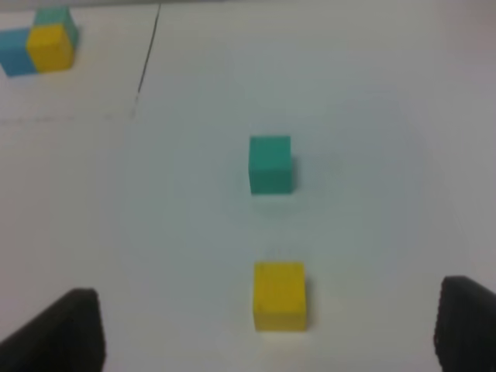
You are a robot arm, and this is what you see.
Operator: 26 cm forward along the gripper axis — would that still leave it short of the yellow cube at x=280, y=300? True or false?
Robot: False
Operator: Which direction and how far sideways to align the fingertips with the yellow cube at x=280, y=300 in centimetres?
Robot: right: 2.1
